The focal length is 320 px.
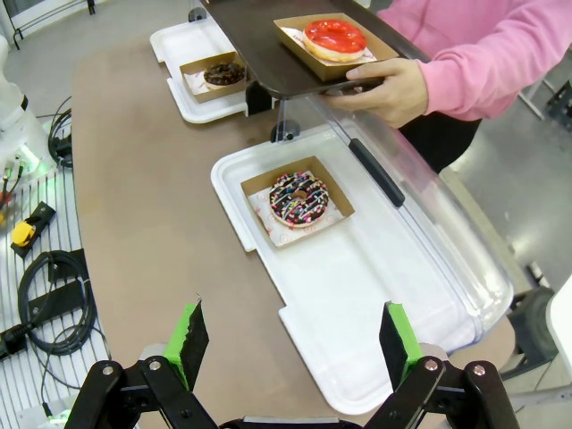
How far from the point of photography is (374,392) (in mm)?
385

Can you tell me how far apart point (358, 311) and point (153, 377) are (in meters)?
0.407

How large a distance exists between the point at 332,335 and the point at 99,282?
1.218 ft

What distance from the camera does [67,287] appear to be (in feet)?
1.868

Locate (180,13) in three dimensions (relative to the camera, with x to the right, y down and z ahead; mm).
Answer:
(-942, -1855, 2366)

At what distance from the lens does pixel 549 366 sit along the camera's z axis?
3.712ft

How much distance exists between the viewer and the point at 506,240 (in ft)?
5.267

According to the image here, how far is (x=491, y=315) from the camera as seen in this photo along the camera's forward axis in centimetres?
28.0

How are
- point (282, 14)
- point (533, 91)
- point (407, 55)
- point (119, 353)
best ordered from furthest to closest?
point (533, 91) → point (282, 14) → point (407, 55) → point (119, 353)

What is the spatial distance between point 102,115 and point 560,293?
108.6 centimetres

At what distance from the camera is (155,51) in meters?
0.722

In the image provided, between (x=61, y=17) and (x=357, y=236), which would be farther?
(x=61, y=17)

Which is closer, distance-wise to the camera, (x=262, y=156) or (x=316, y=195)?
(x=316, y=195)

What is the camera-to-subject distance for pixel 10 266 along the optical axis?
1.922 ft

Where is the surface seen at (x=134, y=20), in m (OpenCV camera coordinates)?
(-1.401, -1.858, 2.341)

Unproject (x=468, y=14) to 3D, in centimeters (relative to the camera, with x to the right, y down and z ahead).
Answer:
(37.1, -42.0, 48.5)

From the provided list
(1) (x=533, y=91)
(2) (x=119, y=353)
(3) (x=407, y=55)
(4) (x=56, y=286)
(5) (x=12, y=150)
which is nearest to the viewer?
(2) (x=119, y=353)

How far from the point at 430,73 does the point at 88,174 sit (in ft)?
2.030

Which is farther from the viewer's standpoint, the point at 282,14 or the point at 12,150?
the point at 12,150

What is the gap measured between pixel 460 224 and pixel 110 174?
0.586 meters

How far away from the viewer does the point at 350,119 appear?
397 mm

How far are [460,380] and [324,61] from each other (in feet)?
1.357

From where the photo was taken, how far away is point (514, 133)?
209.9 cm
